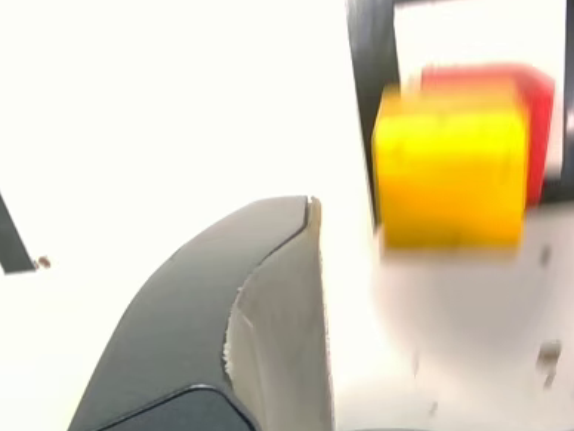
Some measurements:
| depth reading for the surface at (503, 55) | 8.5 inches |
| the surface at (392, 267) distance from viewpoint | 10.3 inches |
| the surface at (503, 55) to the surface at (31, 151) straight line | 8.0 inches |
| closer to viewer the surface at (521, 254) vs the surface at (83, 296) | the surface at (521, 254) |
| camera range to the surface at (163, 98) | 9.7 inches |
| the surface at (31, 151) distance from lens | 10.5 inches |
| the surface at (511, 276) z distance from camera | 10.0 inches |
